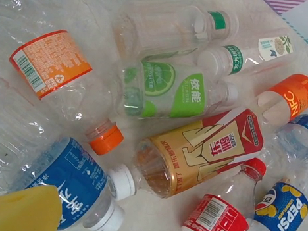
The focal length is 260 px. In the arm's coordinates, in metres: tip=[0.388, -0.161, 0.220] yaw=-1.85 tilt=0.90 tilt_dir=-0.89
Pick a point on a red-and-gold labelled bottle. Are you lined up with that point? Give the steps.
Red-and-gold labelled bottle: pixel (204, 149)
Spot straight below the gripper: (85, 180)
Gap right in the image ~ 0.113 m
Gap up in the image ~ 0.027 m
Image right, in the arm's axes = (cos(yaw), sin(yaw)) = (cos(-1.85), sin(-1.85)) = (-0.276, -0.961)
Image up, in the arm's axes = (-sin(yaw), cos(yaw)) = (0.961, -0.276)
Move = gap right * image right + gap up * image up = 0.113 * (-0.276, -0.961) + 0.027 * (0.961, -0.276) = (-0.005, -0.116) m
Target = tip + move = (0.388, -0.161) + (-0.005, -0.116) = (0.383, -0.277) m
Length of the move = sqrt((-0.005)**2 + (-0.116)**2) = 0.116 m
Lined up (within 0.02 m)? 0.116 >= 0.02, so no
